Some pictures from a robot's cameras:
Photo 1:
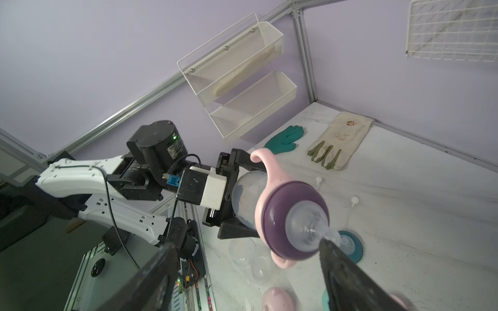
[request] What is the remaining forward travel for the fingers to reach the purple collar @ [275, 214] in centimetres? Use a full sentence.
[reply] Ignoring sideways offset, the purple collar @ [275, 214] is ahead of the fingertips along the tool axis by 4.5 cm.
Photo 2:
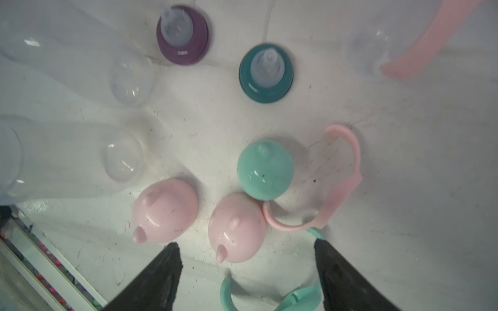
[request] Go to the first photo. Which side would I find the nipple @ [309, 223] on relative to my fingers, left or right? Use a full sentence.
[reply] Relative to the end effector, the nipple @ [309, 223] falls on the right.
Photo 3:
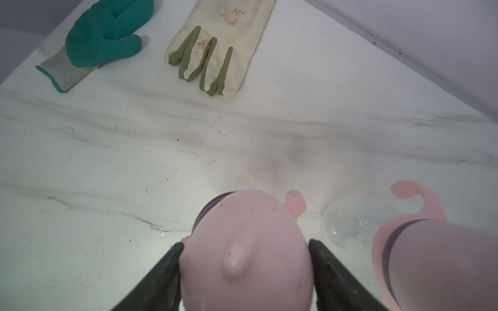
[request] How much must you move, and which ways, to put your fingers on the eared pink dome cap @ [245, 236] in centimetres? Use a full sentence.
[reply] From the current fingertip position, the eared pink dome cap @ [245, 236] is reached by moving 0.1 cm to the left, 2.5 cm up and 1.1 cm back.
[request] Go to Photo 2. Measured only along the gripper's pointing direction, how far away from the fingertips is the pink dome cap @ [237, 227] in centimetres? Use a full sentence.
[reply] The pink dome cap @ [237, 227] lies ahead of the gripper tips, along the gripper axis, by 6.4 cm.
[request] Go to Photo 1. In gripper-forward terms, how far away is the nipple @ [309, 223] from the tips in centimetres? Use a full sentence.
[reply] The remaining forward travel before the fingers are even with the nipple @ [309, 223] is 3.8 cm.
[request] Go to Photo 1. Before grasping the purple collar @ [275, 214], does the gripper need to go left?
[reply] no
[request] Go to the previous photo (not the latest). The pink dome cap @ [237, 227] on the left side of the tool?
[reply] yes
